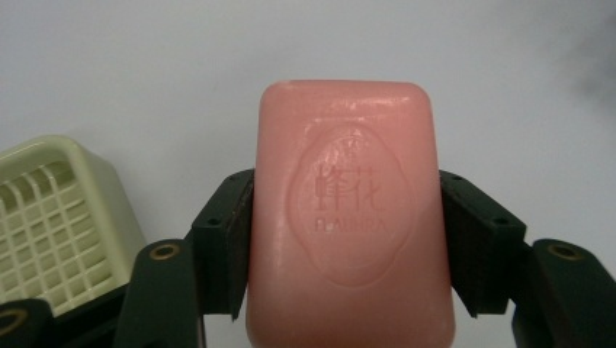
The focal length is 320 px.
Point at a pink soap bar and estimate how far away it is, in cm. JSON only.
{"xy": [349, 289], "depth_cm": 7.4}
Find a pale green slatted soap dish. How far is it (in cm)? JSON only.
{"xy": [71, 238], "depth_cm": 16.2}
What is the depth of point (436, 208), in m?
0.082
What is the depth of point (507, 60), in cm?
24.0
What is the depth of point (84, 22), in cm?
24.2
